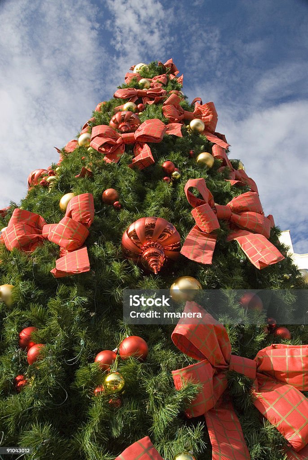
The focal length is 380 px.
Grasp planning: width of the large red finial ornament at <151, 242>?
0.29 metres

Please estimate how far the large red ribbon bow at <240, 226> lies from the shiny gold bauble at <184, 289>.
Somewhere around 0.66 metres.

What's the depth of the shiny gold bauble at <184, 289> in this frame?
Its depth is about 1.80 metres.

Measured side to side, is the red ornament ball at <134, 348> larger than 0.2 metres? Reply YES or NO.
NO.

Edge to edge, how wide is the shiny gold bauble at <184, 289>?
The shiny gold bauble at <184, 289>: about 0.15 metres.

